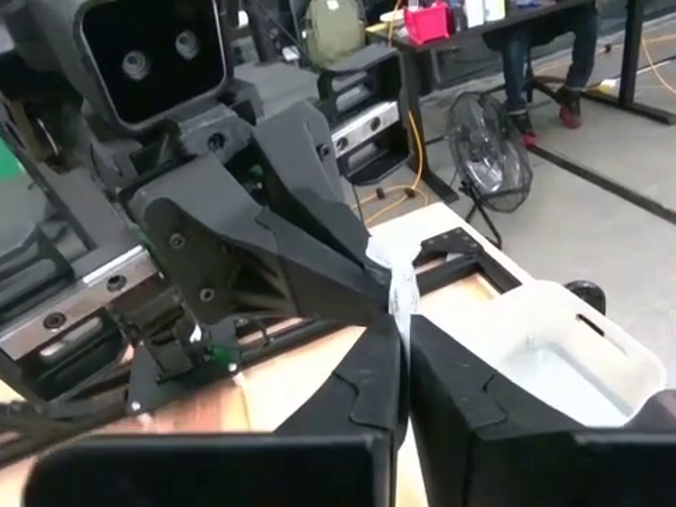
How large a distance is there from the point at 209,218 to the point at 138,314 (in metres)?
0.053

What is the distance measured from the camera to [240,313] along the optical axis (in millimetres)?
162

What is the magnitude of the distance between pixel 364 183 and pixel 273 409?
1.066 feet

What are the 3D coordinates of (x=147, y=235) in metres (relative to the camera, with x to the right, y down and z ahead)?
(-0.056, -0.005, 0.137)

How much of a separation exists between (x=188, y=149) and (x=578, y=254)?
1.944 meters

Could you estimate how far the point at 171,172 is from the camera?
0.464 ft

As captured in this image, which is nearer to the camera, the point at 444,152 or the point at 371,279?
the point at 371,279

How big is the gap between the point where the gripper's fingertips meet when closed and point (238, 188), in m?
0.070

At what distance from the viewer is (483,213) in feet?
6.683

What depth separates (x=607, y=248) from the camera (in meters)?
1.788

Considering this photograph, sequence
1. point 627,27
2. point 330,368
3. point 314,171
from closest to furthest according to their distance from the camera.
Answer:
1. point 314,171
2. point 330,368
3. point 627,27

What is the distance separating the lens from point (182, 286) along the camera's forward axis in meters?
0.148

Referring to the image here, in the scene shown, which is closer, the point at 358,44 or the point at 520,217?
the point at 520,217

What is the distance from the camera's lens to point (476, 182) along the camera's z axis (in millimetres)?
1908

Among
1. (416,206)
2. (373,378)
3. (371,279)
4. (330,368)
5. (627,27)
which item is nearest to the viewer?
(373,378)

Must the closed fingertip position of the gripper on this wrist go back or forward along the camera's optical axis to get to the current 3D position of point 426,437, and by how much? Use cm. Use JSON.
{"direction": "back", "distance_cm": 2.9}

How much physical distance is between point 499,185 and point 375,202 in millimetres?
702

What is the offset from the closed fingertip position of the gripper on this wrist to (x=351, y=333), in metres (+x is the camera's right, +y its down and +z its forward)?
(0.000, 0.073, 0.420)

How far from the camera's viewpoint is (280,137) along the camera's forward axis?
0.504 ft

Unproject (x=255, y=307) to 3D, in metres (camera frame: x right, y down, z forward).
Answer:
(-0.028, 0.019, 0.158)

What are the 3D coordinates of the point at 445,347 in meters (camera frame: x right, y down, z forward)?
(0.020, 0.017, 0.084)

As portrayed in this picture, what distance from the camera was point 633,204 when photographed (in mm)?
1969

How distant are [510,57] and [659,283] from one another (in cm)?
138.8

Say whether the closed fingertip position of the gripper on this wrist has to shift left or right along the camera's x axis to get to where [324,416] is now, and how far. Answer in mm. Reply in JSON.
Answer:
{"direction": "left", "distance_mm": 18}

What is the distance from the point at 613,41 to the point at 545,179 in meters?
1.847

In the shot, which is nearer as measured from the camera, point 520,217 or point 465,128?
point 465,128

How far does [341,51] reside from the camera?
9.271 feet
